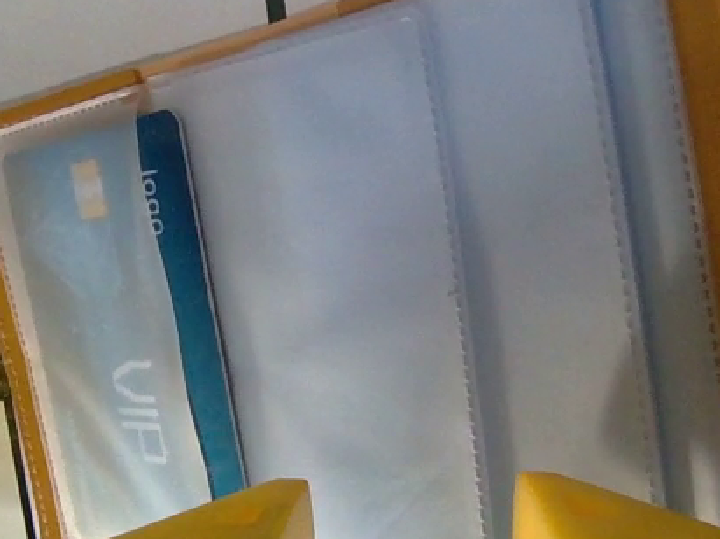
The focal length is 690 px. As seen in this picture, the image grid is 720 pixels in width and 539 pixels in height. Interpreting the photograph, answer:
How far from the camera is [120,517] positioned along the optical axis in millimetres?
147

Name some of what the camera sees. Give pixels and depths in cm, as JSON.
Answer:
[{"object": "open tan-orange leather wallet", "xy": [536, 219], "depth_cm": 9.1}]

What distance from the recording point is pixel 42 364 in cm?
15.3

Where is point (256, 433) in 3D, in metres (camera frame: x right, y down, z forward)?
(-0.018, 0.029, 0.123)

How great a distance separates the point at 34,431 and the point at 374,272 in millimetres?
100

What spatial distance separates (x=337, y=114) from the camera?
105 millimetres

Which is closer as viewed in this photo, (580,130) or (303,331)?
(580,130)

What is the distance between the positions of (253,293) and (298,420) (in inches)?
0.90

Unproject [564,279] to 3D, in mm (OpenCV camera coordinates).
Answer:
(27, 1, 90)

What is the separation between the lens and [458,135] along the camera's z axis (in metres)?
0.095

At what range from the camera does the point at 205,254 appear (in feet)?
0.403

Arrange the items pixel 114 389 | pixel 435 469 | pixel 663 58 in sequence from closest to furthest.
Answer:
pixel 663 58 → pixel 435 469 → pixel 114 389

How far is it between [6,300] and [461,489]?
0.111 metres

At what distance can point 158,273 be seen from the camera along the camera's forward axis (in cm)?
12.7

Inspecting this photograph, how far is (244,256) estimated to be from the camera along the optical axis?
0.118 m

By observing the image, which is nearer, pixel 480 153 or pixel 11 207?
pixel 480 153

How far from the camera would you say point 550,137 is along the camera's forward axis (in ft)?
0.291

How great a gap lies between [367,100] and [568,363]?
4.7 cm
